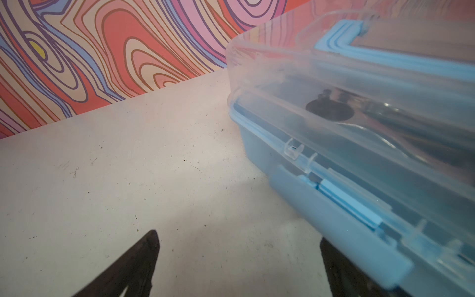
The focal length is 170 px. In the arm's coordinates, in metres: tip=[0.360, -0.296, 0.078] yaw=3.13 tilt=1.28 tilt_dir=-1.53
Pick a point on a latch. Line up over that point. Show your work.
Latch: pixel (334, 218)
Spot straight below the gripper: (249, 271)
Gap right in the picture ≈ 0.052 m
Gap up in the picture ≈ 0.004 m
Picture right, in the arm's axes = (cos(yaw), sin(yaw)) = (cos(3.13), sin(3.13)) = (-1.000, 0.012)
Picture up, in the arm's axes = (-sin(yaw), cos(yaw)) = (-0.012, -1.000)
Move = gap right * picture right + gap up * picture up = 0.052 * (-1.000, 0.012) + 0.004 * (-0.012, -1.000) = (-0.052, -0.003) m
Goal = tip + move = (0.360, -0.296) + (-0.052, -0.003) = (0.308, -0.299) m
Length of the move = sqrt((-0.052)^2 + (-0.003)^2) = 0.052 m
Lined up to begin with (within 0.02 m)? 0.052 >= 0.02, so no
